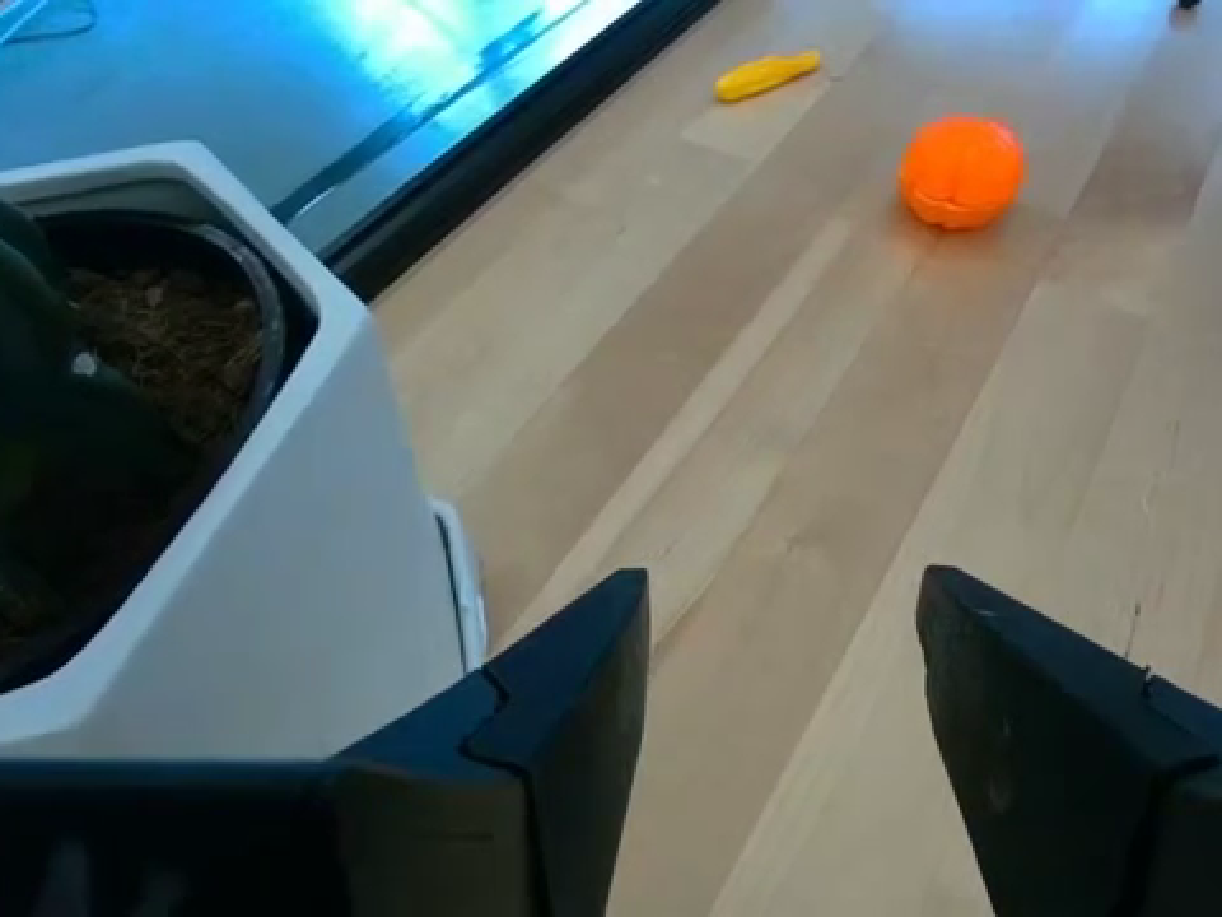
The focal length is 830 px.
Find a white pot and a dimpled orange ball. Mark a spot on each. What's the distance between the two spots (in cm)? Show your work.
White pot: pixel (299, 622), depth ≈ 14.6 cm
Dimpled orange ball: pixel (961, 177), depth ≈ 34.7 cm
Offset across the image ≈ 23.5 cm
Depth offset = 34.7 - 14.6 = 20.1 cm
Distance = √(offset across the image² + depth offset²) = √(23.5² + 20.1²) = 30.9 cm
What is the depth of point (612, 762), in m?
0.087
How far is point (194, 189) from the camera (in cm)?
16.8
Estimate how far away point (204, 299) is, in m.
0.173
